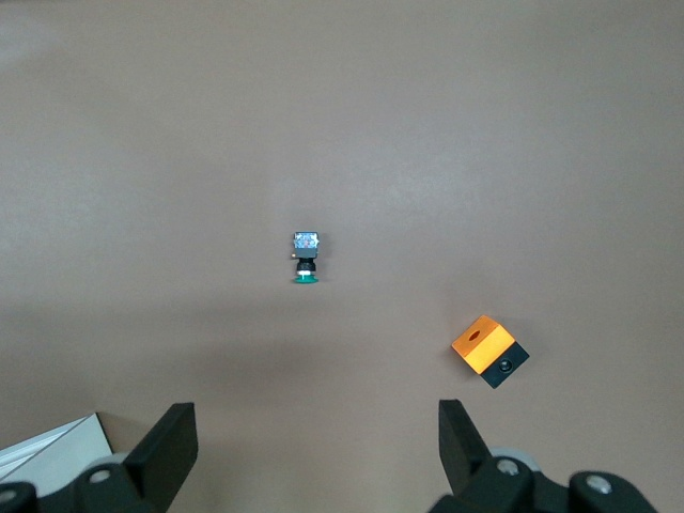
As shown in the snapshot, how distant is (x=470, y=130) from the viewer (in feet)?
2.09

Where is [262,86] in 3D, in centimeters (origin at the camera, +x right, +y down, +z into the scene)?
(-12.6, -26.4, 63.3)

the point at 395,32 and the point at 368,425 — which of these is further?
the point at 368,425

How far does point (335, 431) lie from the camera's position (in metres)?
0.67

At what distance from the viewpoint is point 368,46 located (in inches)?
24.68

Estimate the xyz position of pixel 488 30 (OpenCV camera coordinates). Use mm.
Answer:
(220, -347, 624)

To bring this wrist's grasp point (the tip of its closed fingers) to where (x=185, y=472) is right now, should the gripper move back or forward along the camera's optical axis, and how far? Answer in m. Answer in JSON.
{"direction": "back", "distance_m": 0.024}

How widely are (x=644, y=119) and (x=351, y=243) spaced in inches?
19.39

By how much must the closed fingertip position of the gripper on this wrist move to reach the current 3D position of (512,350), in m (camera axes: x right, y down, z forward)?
(0.249, 0.071, 0.421)

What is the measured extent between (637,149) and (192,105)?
69.2 centimetres

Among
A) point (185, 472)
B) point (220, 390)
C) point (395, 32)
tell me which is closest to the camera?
point (185, 472)

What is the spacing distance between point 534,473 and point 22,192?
0.79 m

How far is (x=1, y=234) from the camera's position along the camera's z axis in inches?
25.64

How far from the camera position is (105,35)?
24.74 inches

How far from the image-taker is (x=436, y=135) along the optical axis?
637 millimetres

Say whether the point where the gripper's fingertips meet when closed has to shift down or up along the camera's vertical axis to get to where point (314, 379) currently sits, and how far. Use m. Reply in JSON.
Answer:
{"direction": "down", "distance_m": 0.137}

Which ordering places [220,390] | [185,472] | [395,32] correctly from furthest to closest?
1. [220,390]
2. [395,32]
3. [185,472]

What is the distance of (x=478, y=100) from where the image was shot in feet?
2.08

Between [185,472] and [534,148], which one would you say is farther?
[534,148]

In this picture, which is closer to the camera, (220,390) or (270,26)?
(270,26)

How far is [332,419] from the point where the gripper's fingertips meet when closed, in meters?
0.55

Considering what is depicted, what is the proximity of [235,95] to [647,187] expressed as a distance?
65.6 cm

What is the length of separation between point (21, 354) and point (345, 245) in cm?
55.4

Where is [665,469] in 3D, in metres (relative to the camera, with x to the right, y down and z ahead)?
(0.527, 0.348, 0.676)

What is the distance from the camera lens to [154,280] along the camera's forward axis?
0.66 metres

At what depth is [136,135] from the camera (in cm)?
64.0

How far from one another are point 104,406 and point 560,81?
0.89 meters
